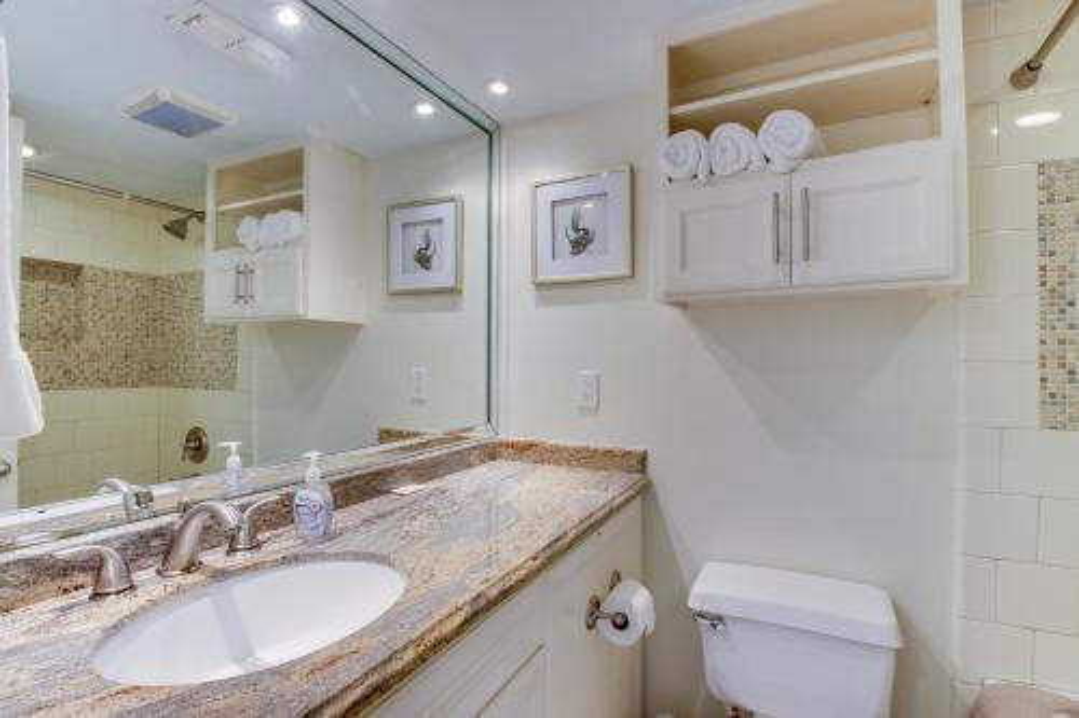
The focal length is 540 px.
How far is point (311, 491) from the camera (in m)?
1.108
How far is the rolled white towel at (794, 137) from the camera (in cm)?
127.8
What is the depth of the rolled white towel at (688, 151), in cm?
137.3
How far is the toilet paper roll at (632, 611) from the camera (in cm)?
129.4
